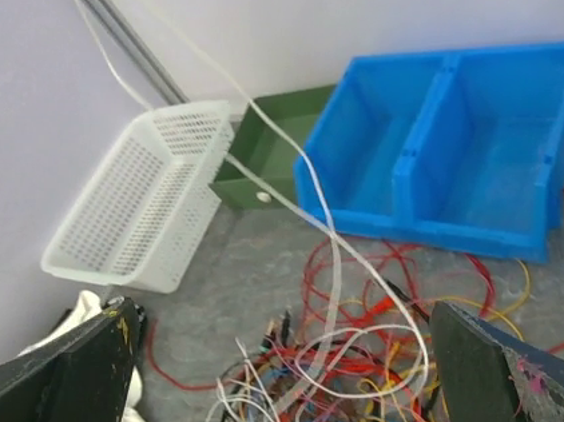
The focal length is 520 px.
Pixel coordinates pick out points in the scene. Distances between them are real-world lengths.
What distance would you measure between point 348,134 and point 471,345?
65.3 cm

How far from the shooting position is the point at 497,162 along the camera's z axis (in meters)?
0.67

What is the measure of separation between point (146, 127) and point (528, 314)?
73.9cm

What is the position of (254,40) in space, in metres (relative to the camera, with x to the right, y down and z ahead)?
(-0.044, -0.277, 0.870)

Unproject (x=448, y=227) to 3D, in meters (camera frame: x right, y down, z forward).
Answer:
(0.185, 0.019, 0.576)

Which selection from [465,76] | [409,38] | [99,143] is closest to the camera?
[465,76]

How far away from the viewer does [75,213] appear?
901mm

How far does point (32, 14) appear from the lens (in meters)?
0.85

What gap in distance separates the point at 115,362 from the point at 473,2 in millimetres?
676

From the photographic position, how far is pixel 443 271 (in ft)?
2.00

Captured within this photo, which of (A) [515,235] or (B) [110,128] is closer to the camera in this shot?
(A) [515,235]

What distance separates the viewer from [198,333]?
0.73 m

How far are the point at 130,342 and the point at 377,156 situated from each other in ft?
2.19

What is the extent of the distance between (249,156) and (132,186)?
238 mm

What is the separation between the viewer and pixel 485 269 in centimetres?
58.7

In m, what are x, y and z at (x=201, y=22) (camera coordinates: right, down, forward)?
(-0.133, -0.310, 0.880)

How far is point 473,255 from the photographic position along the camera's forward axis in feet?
1.98

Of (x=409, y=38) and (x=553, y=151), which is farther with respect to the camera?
(x=409, y=38)

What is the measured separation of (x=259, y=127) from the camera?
3.050ft

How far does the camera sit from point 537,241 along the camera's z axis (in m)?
0.51

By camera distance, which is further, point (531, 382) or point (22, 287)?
point (22, 287)

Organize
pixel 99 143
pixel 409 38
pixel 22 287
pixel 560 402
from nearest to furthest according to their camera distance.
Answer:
pixel 560 402, pixel 409 38, pixel 22 287, pixel 99 143

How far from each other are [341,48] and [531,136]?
31.1cm
